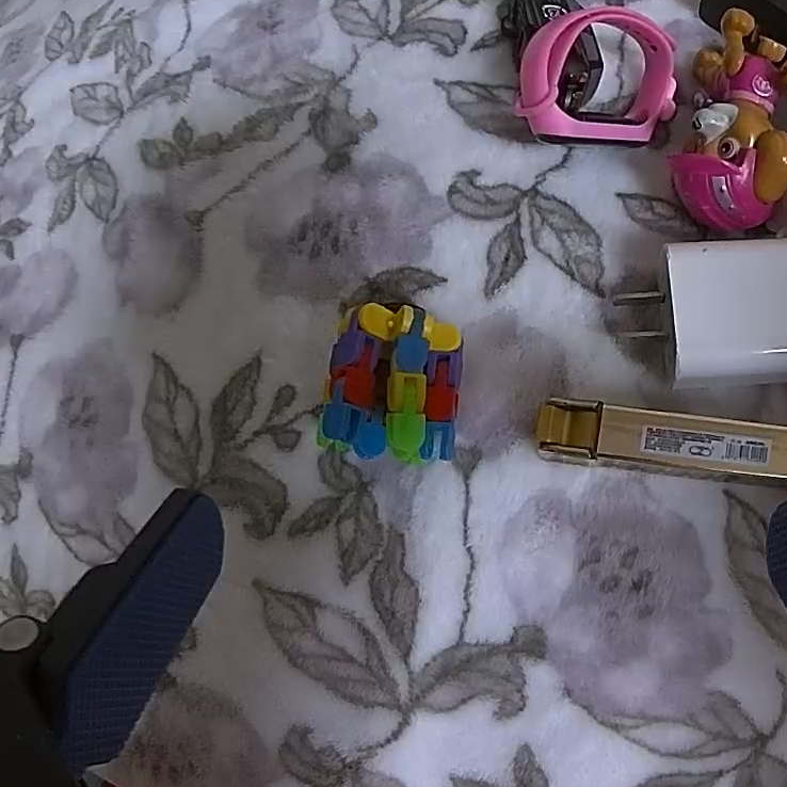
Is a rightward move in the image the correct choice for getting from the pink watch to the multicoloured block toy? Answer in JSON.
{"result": "no"}
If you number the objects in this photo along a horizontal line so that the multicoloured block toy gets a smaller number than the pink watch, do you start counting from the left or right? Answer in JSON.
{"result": "left"}
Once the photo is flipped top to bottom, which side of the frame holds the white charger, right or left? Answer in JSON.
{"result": "right"}
